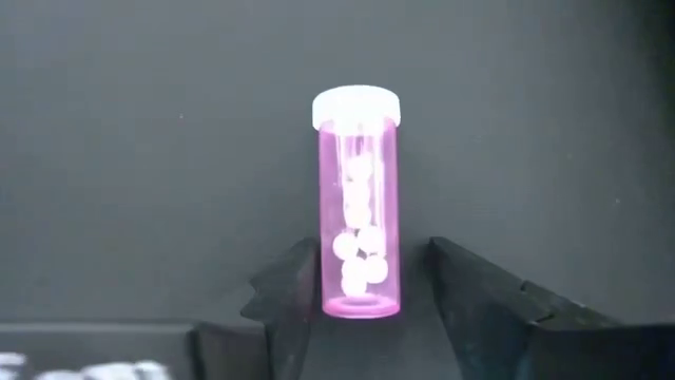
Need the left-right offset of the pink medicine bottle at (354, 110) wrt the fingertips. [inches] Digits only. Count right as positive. -0.2
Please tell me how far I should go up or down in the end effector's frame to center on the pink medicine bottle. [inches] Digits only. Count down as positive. -1.7
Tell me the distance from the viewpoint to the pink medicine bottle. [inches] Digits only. 3.8
